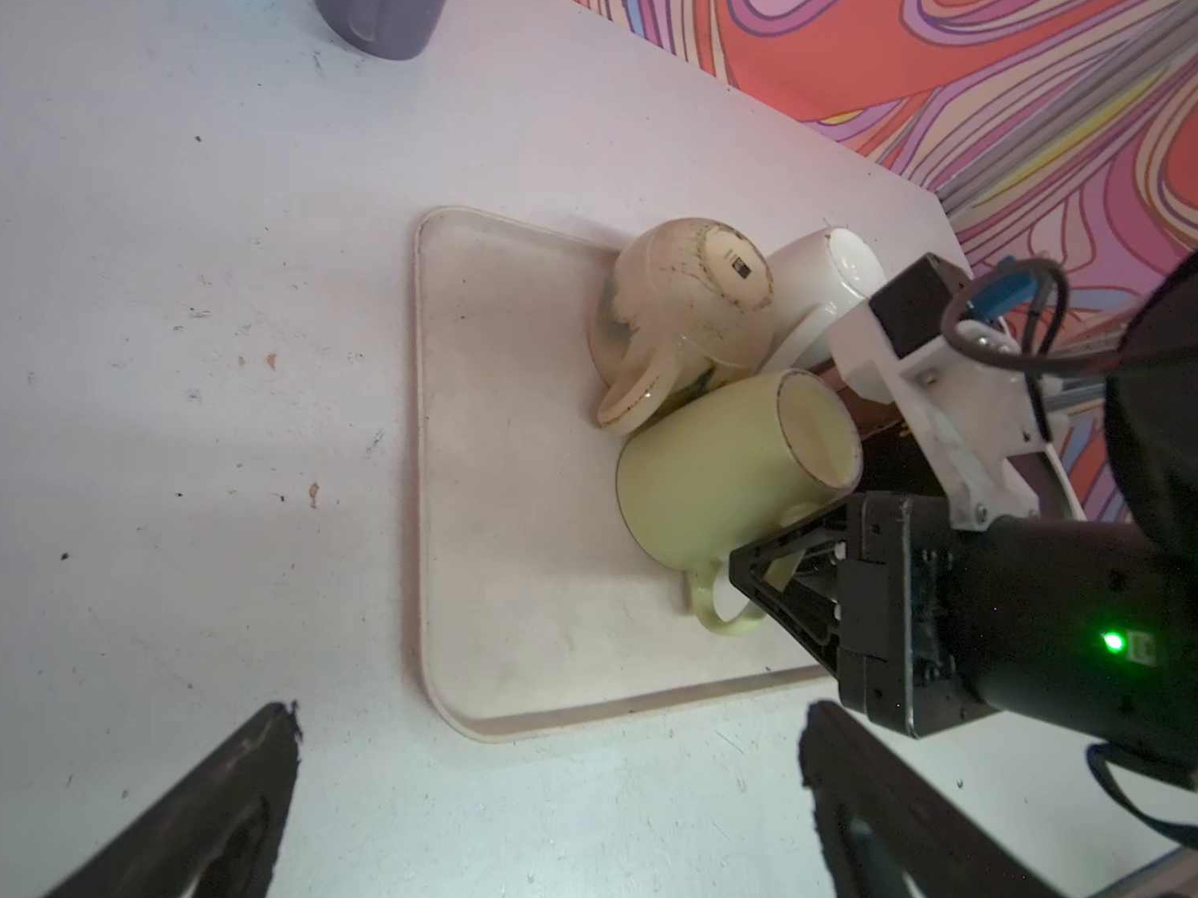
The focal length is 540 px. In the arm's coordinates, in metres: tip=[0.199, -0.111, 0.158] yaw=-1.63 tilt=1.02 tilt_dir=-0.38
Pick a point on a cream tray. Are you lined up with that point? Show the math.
Cream tray: at (499, 459)
Spot straight below the gripper: (369, 734)
Error right in the picture ≈ 0.048 m
Error up in the picture ≈ 0.119 m
Picture right, in the arm's axes = (cos(yaw), sin(yaw)) = (cos(-1.63), sin(-1.63)) = (-0.059, -0.998)
Picture up, in the arm's axes = (-sin(yaw), cos(yaw)) = (0.998, -0.059)
Move = error right × picture right + error up × picture up = 0.048 × (-0.059, -0.998) + 0.119 × (0.998, -0.059) = (0.116, -0.055) m
Target = tip + move = (0.199, -0.111) + (0.116, -0.055) = (0.315, -0.166) m
Length of the move = √(0.116² + (-0.055)²) = 0.128 m
Lined up (within 0.02 m)? 0.128 ≥ 0.02, so no
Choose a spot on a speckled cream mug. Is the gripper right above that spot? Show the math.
Speckled cream mug: at (674, 310)
Spot straight below the gripper: (369, 734)
Error right in the picture ≈ 0.111 m
Error up in the picture ≈ 0.180 m
Picture right, in the arm's axes = (cos(yaw), sin(yaw)) = (cos(-1.63), sin(-1.63)) = (-0.059, -0.998)
Picture up, in the arm's axes = (-sin(yaw), cos(yaw)) = (0.998, -0.059)
Move = error right × picture right + error up × picture up = 0.111 × (-0.059, -0.998) + 0.180 × (0.998, -0.059) = (0.173, -0.121) m
Target = tip + move = (0.199, -0.111) + (0.173, -0.121) = (0.372, -0.232) m
Length of the move = √(0.173² + (-0.121)²) = 0.211 m
Lined up (within 0.02 m)? 0.211 ≥ 0.02, so no
